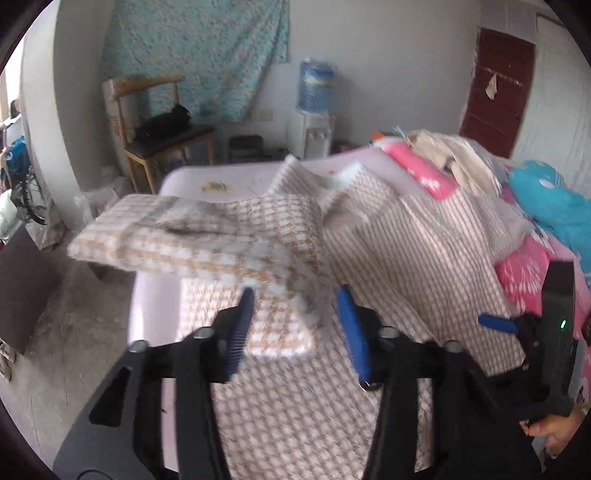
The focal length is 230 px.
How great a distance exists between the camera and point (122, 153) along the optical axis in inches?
42.05

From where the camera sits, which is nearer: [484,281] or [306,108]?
[484,281]

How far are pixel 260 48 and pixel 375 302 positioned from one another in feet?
5.468

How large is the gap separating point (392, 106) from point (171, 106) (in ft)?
6.135

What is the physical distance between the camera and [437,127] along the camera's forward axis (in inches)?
81.54

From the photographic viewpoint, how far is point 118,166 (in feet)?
3.681

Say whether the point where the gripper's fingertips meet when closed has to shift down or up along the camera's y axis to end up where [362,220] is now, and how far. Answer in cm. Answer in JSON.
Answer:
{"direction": "up", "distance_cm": 6.2}

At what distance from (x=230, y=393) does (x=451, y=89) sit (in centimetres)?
306.9

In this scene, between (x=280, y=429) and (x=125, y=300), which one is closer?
(x=280, y=429)

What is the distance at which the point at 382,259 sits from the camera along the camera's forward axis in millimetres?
335

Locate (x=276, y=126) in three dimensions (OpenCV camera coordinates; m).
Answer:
(-0.161, -0.845, 1.612)

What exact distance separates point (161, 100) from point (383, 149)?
1.434 meters

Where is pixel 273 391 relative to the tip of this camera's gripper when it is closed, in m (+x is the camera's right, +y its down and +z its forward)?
(-0.023, 0.121, 0.057)

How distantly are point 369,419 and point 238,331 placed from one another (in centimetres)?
18.8

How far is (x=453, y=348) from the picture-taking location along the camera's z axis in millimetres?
64

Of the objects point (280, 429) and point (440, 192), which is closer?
point (280, 429)

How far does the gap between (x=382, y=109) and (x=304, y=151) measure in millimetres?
922

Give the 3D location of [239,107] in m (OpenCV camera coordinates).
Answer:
(-0.407, -0.899, 1.374)

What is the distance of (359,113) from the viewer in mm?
1730

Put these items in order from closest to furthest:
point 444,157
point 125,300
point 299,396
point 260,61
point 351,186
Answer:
point 299,396 < point 351,186 < point 444,157 < point 125,300 < point 260,61

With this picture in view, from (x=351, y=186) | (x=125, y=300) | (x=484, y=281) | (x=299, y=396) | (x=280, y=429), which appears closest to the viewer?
(x=280, y=429)

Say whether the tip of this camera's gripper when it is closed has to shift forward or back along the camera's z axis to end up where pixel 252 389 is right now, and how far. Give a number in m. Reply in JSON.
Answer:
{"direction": "forward", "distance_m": 0.056}

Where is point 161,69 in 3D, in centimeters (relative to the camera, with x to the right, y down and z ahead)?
(-89.6, -110.4, 99.4)

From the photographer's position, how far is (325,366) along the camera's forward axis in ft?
0.695

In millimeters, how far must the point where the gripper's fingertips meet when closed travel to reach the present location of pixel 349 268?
196

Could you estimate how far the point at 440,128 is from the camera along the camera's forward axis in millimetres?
2102

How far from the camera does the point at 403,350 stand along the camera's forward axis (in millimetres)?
67
